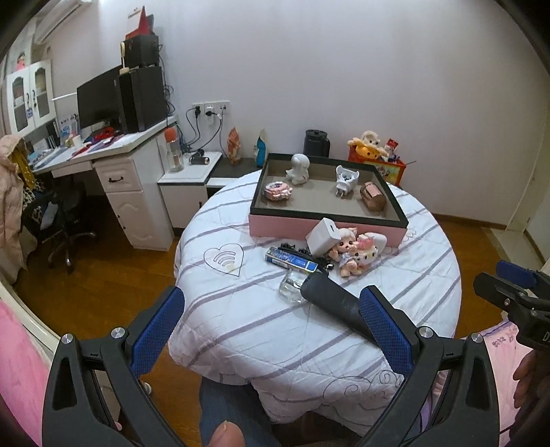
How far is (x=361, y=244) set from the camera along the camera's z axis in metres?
0.30

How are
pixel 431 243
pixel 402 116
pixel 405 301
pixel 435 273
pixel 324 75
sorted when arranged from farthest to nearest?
1. pixel 402 116
2. pixel 324 75
3. pixel 431 243
4. pixel 435 273
5. pixel 405 301

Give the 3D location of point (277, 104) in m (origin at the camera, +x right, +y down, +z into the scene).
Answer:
(0.048, -0.736, 1.129)

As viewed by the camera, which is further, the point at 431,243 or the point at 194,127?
the point at 194,127

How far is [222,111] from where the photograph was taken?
1.17m

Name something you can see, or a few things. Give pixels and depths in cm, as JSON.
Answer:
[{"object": "pink block toy", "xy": [276, 190], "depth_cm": 42.7}, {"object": "white quilted striped cover", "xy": [412, 275], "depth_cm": 30.0}, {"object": "white plug adapter", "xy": [345, 178], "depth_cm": 48.0}, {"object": "white round-headed figurine", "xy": [298, 167], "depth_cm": 47.3}, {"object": "rose-gold cylinder", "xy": [372, 200], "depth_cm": 41.1}]

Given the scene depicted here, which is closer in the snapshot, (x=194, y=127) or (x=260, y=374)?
(x=260, y=374)

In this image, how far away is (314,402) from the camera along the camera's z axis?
195 millimetres

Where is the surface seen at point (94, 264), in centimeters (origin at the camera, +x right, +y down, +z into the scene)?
(-127.5, 28.3, 113.1)

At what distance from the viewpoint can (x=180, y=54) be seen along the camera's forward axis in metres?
0.90

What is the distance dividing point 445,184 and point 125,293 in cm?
251.0

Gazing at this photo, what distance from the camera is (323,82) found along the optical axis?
3.323 ft

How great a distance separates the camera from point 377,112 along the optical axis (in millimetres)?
1083

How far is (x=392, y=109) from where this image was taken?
1.05 metres

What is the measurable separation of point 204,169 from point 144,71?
0.71 metres

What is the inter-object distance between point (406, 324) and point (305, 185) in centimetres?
45.5

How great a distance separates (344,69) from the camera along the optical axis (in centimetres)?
93.9

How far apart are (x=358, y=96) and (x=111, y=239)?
202.1cm
